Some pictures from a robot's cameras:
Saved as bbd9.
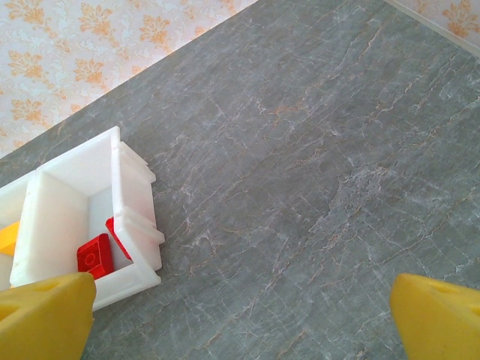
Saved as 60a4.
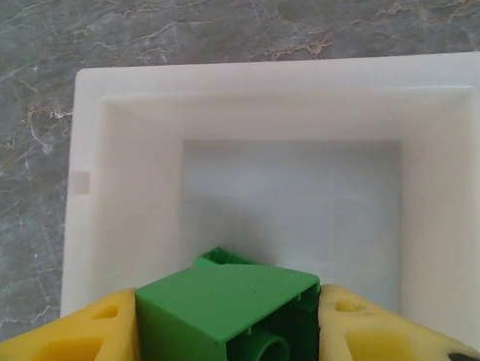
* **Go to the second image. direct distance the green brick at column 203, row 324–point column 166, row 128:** 4.0 inches
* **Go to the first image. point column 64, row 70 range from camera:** 20.4 inches
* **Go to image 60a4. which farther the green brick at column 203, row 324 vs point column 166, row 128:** point column 166, row 128
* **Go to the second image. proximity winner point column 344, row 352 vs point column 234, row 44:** point column 344, row 352
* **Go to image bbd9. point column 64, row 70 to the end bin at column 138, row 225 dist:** 15.5 inches
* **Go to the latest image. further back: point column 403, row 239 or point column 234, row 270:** point column 403, row 239
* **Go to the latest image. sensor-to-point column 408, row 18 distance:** 6.9 inches
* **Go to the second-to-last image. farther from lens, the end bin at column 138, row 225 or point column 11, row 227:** point column 11, row 227
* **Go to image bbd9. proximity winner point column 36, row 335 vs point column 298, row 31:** point column 36, row 335
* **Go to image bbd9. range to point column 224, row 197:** 13.3 inches
